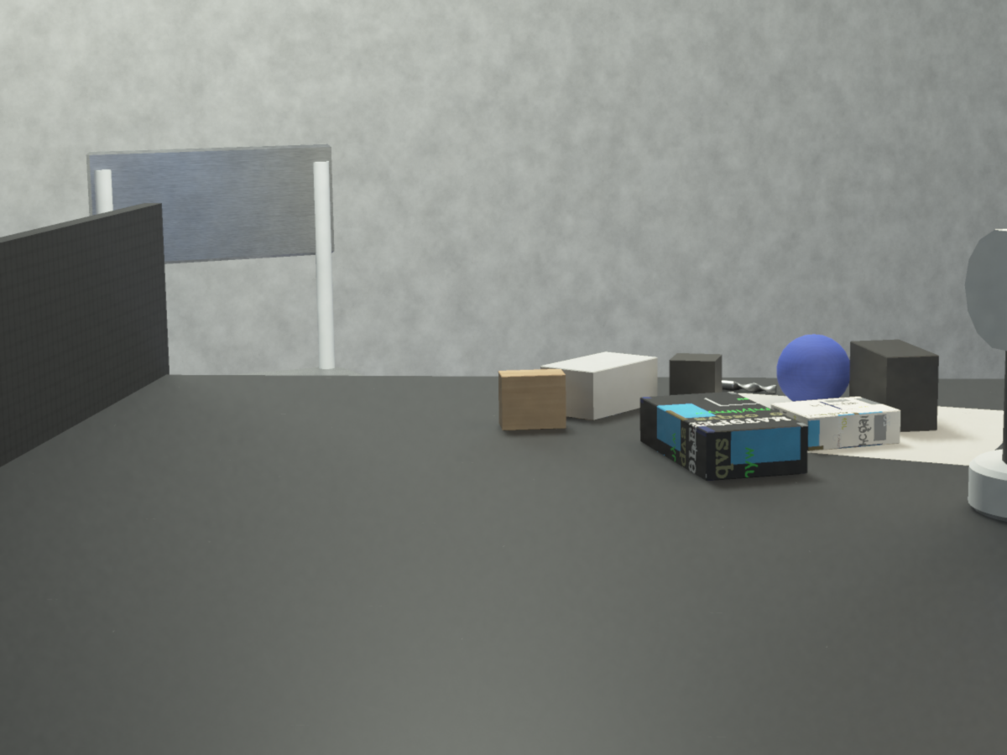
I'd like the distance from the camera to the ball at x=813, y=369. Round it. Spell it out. one hundred seventy centimetres
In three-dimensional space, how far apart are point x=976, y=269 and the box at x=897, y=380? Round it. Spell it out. thirty-one centimetres
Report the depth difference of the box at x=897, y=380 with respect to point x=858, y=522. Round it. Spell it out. thirty-one centimetres
